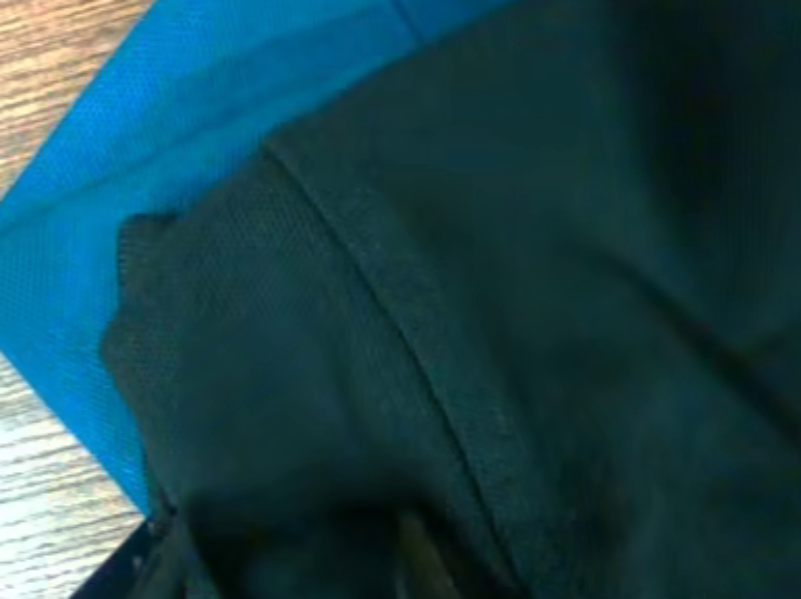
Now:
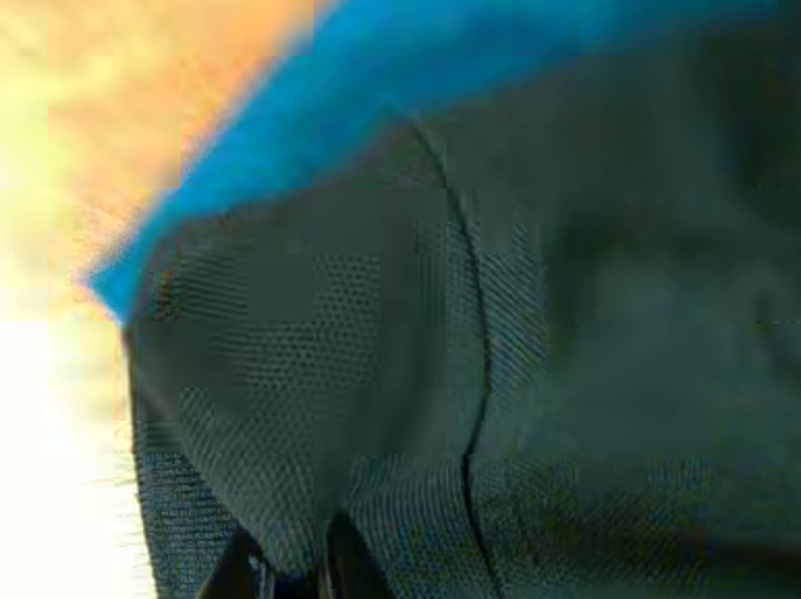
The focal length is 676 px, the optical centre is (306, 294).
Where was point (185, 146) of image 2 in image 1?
[33, 110]
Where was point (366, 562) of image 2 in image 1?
on the gripper
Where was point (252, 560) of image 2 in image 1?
on the gripper
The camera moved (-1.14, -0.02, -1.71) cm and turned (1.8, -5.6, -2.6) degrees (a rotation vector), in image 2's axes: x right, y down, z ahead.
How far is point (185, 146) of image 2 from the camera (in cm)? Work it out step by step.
In image 1: (33, 110)
Lens distortion: small
With the camera's turn undone = (33, 110) rotated by (-1.8, 5.6, 2.6) degrees = (117, 128)
Parallax in x = 117 - 185 = -68 px
Pixels from centre = 117 - 306 = -189 px
Depth = (focal length * move right - pixels from centre * move ahead) / parallax = (676 * (-1.14) - (-189) * (-1.71)) / (-68) = (-770.64 - 323.19) / (-68) = -1093.83 / (-68) = 16.1 cm
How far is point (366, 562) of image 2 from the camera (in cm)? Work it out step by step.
In image 1: it moves with the camera, so can't triangulate
Depth by eye: about 7.4 cm
